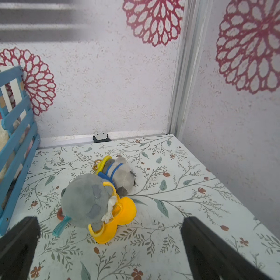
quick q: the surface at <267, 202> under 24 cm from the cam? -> no
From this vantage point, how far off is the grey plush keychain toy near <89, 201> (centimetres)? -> 21.8
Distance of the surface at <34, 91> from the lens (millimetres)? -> 389
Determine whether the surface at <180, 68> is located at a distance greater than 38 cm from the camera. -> yes
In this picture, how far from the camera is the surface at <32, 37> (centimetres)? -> 33.6
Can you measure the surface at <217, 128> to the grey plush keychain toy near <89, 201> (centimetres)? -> 35.2
